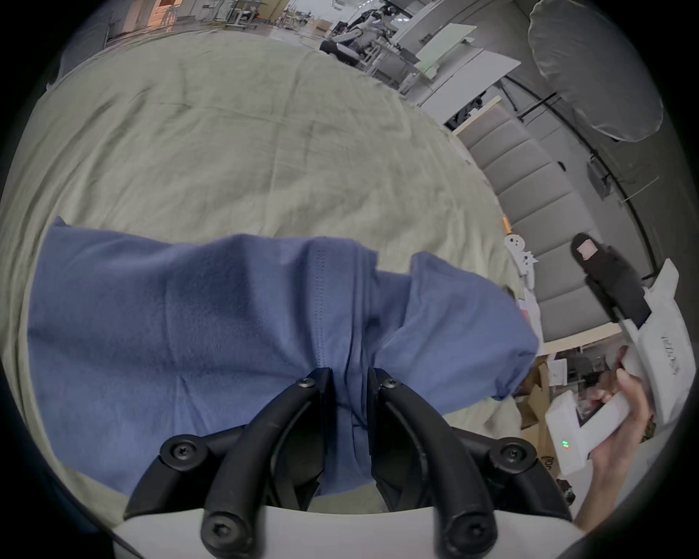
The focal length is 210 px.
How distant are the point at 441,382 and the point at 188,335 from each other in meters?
0.175

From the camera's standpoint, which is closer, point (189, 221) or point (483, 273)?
point (189, 221)

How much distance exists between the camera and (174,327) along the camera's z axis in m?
0.085

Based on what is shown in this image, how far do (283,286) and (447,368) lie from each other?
0.135m

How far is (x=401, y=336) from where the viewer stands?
5.59 inches

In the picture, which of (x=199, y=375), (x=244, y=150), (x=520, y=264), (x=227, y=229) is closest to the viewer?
(x=199, y=375)

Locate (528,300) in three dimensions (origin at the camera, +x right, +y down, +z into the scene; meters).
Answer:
(0.562, 0.062, 0.491)

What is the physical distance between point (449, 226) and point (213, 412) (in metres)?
0.356

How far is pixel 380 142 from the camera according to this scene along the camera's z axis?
0.287 m

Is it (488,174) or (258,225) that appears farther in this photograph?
(488,174)

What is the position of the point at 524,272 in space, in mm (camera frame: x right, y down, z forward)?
(575, -25, 524)

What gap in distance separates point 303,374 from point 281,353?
0.058ft

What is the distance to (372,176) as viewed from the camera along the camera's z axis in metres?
0.232

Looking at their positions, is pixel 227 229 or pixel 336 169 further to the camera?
pixel 336 169

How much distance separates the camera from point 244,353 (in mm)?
103

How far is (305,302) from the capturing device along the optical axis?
121 millimetres

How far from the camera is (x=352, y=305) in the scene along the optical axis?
0.416 ft

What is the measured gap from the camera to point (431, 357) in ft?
0.473

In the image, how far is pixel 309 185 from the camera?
0.171 m

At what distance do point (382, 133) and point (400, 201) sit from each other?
182 millimetres

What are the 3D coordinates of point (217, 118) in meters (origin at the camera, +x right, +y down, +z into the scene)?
(-0.135, -0.165, 0.140)

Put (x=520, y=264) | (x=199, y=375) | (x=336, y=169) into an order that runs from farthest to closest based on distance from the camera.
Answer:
(x=520, y=264) → (x=336, y=169) → (x=199, y=375)

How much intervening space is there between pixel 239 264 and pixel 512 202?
37.74 inches
